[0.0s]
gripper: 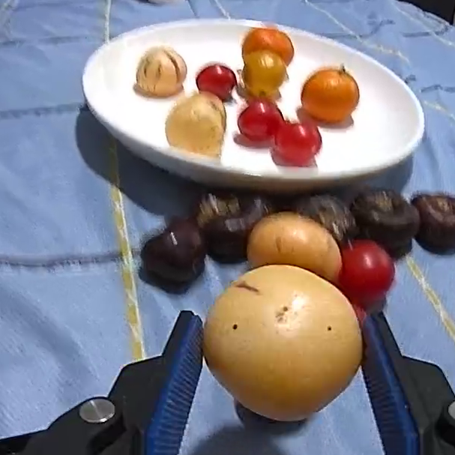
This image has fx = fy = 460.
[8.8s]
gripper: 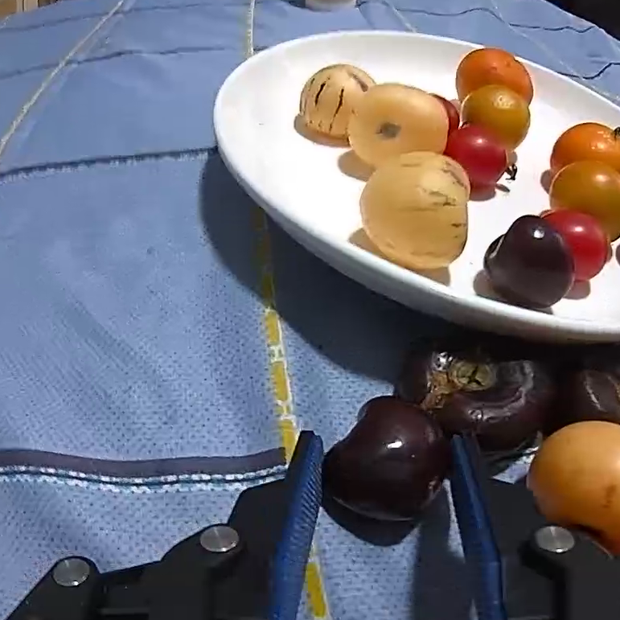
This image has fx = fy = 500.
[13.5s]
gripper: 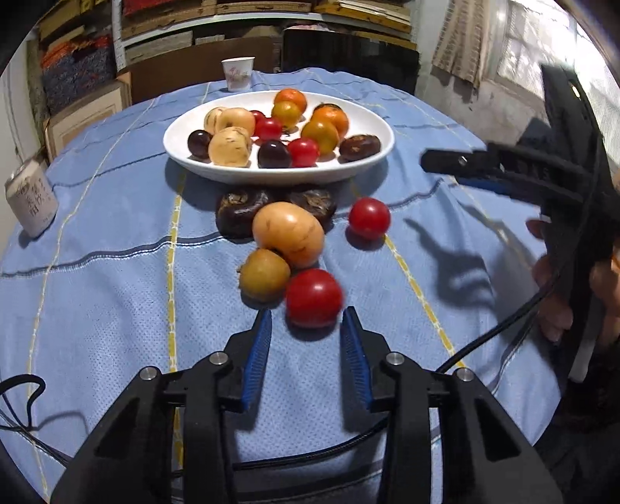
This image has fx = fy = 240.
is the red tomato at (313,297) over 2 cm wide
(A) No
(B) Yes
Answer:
B
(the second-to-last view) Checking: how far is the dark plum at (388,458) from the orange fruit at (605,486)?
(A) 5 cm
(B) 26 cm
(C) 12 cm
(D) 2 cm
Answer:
A
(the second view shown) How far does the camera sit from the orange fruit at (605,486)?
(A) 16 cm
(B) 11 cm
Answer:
B
